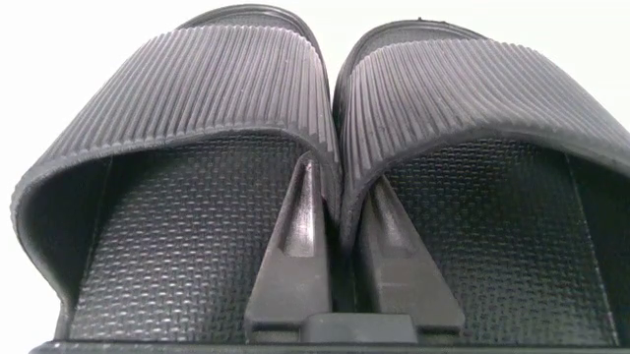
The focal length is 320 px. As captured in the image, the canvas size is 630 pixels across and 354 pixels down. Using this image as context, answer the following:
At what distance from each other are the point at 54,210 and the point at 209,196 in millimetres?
41

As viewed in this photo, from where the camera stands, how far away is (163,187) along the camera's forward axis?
10.9 cm

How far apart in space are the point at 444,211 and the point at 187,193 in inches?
3.43

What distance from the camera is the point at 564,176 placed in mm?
118

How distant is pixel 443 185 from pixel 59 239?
120 millimetres

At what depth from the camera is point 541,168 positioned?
119mm

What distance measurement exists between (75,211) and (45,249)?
0.015 metres

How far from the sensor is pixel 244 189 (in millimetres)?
111

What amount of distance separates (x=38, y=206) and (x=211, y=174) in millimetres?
47

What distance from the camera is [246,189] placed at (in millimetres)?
111

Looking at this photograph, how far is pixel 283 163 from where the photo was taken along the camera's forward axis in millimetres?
114

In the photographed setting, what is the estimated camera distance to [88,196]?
9.8cm

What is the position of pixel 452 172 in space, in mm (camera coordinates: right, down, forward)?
(51, 0, 116)

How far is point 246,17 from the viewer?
15.2 centimetres

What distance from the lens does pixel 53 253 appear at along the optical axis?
0.086m

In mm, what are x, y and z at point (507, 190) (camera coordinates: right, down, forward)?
(70, 6, 115)

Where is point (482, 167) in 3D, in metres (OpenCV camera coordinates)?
(0.063, -0.002, 0.118)
